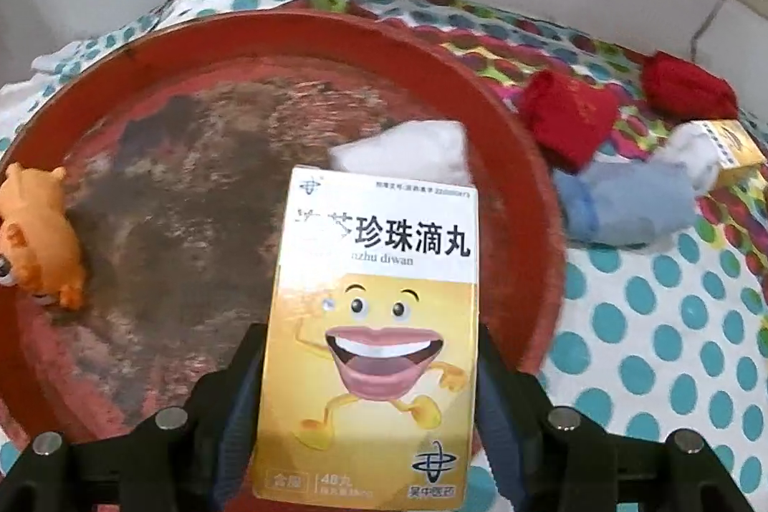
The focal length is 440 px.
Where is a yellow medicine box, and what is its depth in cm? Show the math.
Position in the image: (374, 293)
Opposite edges: (266, 332), (478, 357)
Apparent size = √((478 - 266)² + (357 - 332)²) = 213 px
Real size ≈ 5.0 cm
Depth = focal length · real size / apparent size = 440 · 5.0 / 213 = 10.3 cm
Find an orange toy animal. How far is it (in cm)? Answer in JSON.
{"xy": [34, 233], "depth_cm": 16.3}
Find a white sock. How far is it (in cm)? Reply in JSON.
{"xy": [410, 150], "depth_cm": 20.5}
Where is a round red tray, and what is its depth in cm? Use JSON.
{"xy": [36, 364], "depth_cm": 17.0}
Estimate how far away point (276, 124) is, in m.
0.275
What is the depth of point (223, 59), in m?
0.305
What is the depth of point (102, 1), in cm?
51.0
